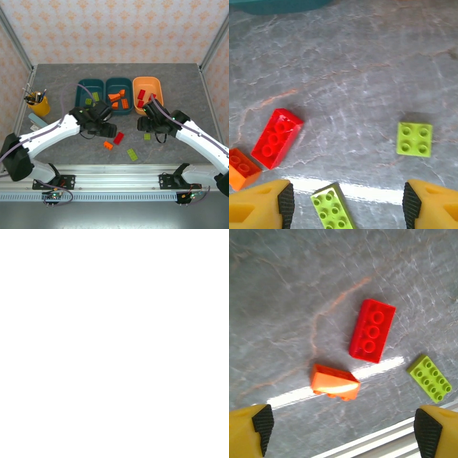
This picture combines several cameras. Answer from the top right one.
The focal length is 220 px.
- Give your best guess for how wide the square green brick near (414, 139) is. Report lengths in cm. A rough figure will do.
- 3 cm
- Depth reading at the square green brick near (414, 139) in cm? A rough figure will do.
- 21 cm
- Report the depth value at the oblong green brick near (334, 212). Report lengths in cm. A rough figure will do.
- 25 cm
